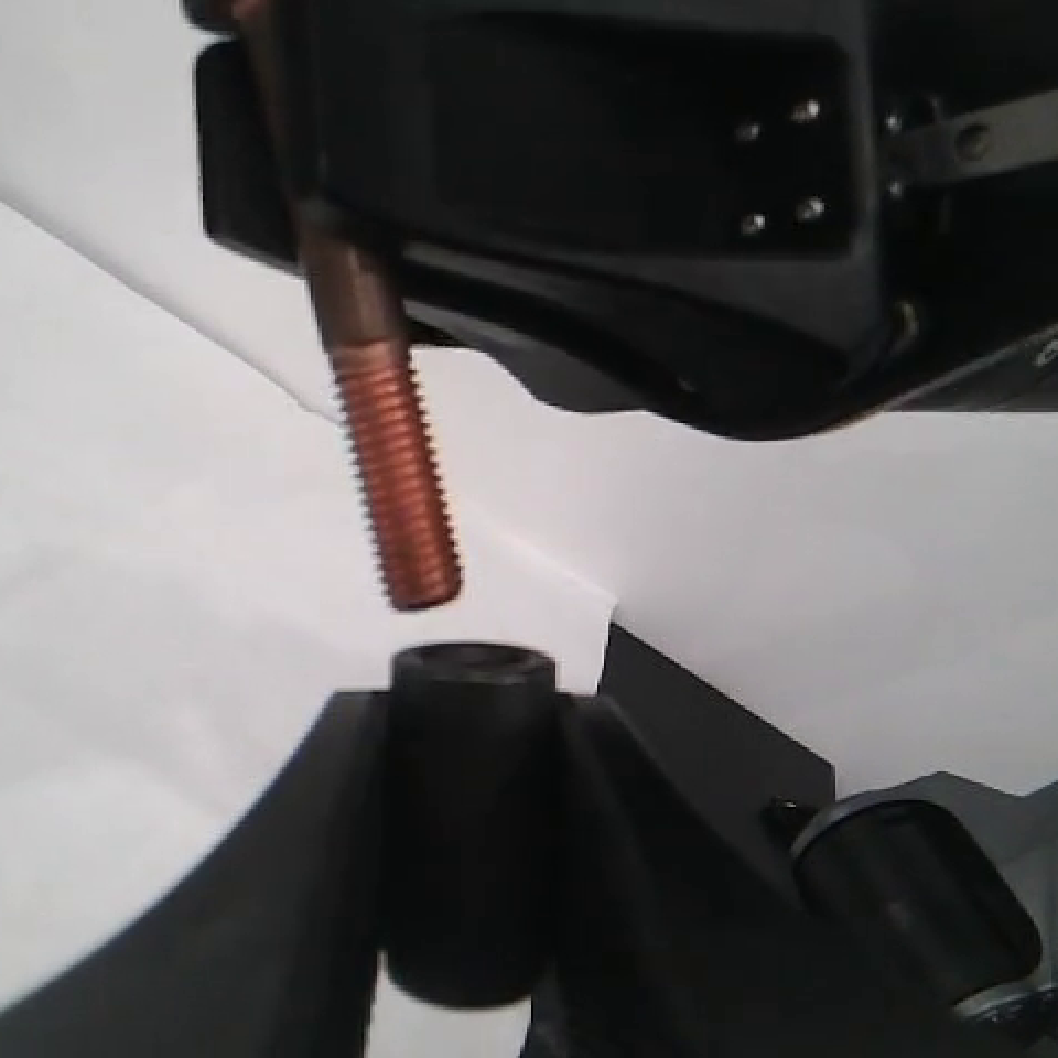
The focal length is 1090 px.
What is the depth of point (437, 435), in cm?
72.9
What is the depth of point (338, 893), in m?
0.079
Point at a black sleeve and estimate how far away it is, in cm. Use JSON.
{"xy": [466, 827], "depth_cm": 10.2}
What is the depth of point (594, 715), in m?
0.109
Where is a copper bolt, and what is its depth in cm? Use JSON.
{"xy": [397, 472], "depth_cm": 10.7}
